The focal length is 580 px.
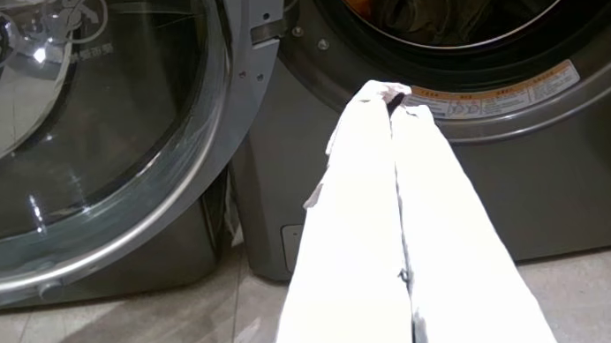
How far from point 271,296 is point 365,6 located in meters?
0.50

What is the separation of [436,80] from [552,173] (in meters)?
0.23

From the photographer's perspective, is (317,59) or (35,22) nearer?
(35,22)

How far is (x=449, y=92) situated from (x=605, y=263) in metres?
0.44

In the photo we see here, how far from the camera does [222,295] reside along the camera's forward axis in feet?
3.15

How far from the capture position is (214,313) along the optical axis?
3.075 ft

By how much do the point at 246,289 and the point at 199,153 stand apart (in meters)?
0.41

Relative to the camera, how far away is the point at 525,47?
771 millimetres

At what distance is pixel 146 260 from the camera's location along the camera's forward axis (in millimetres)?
915

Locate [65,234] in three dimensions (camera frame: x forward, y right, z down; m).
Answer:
(0.570, -0.227, 0.059)

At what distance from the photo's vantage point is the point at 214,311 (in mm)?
940

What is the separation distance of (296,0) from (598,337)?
0.65m

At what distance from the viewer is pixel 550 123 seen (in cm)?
76.1

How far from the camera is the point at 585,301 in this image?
0.90 metres

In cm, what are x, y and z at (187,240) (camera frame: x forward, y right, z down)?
(90.7, -17.8, 10.3)

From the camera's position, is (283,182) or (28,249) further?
(283,182)

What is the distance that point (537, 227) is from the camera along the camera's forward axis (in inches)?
35.37

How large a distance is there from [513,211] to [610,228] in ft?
0.63

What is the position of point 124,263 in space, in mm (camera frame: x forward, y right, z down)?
(904, -271, 137)

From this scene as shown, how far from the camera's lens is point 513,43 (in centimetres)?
78.0

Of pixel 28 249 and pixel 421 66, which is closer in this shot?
pixel 28 249
